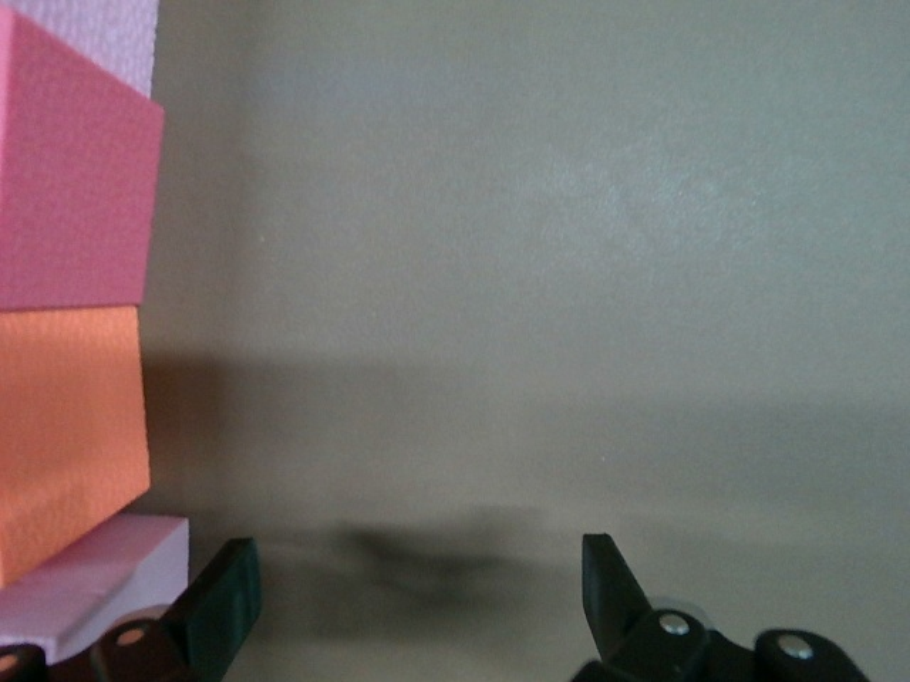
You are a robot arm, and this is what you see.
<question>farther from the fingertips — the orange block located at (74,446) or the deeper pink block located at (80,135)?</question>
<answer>deeper pink block</answer>
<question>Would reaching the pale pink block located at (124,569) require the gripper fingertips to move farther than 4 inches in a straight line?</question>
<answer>No</answer>
